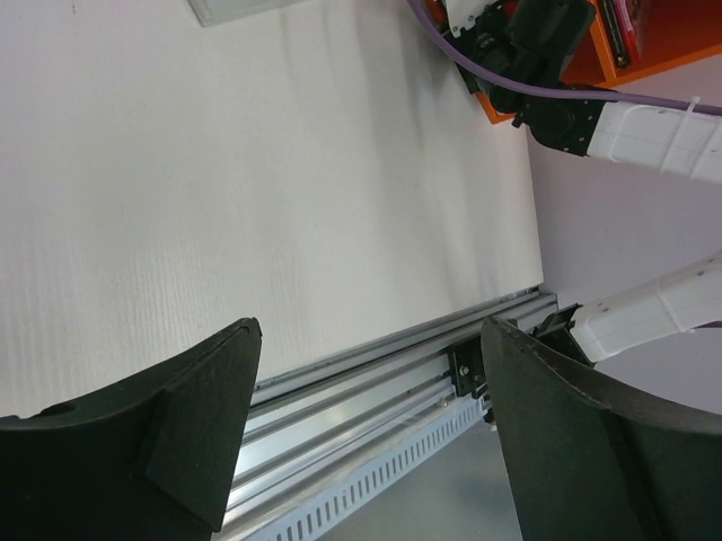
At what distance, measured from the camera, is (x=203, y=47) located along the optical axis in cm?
34.9

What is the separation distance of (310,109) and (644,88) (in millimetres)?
618

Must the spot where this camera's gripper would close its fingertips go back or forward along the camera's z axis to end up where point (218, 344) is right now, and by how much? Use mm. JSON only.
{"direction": "back", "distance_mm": 35}

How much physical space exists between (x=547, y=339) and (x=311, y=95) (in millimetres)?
384

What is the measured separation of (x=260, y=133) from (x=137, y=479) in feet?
1.16

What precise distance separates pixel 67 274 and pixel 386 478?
367mm

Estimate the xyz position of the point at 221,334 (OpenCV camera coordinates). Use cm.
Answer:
(-4.1, 1.8, 12.5)

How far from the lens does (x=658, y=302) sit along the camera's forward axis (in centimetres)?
43.4

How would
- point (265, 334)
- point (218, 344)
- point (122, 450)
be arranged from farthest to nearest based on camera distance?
point (265, 334), point (218, 344), point (122, 450)

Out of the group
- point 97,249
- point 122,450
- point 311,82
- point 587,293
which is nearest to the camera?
point 122,450

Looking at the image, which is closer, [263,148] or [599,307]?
[263,148]

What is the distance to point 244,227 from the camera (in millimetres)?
368

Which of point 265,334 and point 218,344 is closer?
point 218,344

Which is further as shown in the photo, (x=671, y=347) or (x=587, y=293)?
(x=587, y=293)

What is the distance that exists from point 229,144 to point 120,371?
192 millimetres

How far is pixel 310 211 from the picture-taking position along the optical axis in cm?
42.2

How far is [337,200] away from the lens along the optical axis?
17.74 inches

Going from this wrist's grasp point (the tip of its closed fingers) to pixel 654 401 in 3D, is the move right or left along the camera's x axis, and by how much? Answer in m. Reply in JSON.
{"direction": "right", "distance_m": 0.051}

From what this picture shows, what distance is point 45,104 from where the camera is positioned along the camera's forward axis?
0.27 m

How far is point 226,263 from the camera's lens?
35.3 cm

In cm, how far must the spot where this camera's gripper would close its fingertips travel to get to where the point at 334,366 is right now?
30.0

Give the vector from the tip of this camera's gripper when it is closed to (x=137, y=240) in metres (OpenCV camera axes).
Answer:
(-0.160, -0.040, 0.154)

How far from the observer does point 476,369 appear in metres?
0.60

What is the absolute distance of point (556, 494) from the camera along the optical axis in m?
0.09

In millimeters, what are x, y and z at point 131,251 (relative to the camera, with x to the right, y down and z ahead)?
(-161, -13, 300)

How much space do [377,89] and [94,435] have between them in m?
0.51

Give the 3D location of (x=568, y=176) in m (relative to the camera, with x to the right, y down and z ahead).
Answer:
(0.381, -0.180, 0.830)
